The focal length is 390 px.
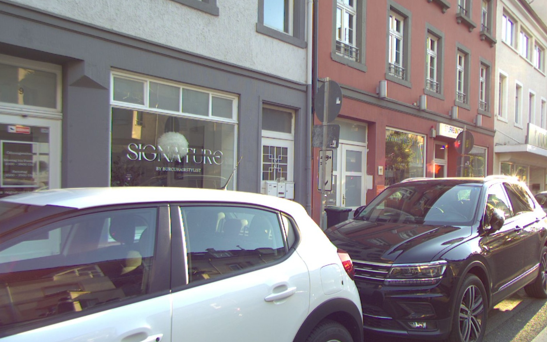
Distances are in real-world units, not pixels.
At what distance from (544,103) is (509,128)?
6474 millimetres

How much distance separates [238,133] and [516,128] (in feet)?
54.6

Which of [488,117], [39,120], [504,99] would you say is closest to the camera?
[39,120]

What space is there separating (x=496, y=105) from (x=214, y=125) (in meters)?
13.8

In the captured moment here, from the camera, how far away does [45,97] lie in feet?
19.0

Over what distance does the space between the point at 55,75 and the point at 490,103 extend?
1637cm

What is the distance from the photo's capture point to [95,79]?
5.66 m

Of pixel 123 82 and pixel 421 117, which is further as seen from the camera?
pixel 421 117

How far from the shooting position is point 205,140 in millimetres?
8886

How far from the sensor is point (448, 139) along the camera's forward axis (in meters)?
14.6

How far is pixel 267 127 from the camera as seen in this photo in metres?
9.30

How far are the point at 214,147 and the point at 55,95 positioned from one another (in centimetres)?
341

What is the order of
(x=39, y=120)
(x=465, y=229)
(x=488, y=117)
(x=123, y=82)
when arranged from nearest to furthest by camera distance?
1. (x=465, y=229)
2. (x=39, y=120)
3. (x=123, y=82)
4. (x=488, y=117)

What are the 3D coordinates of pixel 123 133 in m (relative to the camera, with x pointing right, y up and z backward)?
(-4.32, 1.02, -11.26)

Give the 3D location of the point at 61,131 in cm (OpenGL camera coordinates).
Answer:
(-316, 57, -588)

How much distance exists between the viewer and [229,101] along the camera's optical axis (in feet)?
25.2

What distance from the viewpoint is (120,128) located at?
11.2m

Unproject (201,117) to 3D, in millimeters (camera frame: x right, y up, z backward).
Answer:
(-1273, 913, -6952)

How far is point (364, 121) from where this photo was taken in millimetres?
10570

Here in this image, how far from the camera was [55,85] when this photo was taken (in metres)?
5.86

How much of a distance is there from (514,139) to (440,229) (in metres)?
17.7
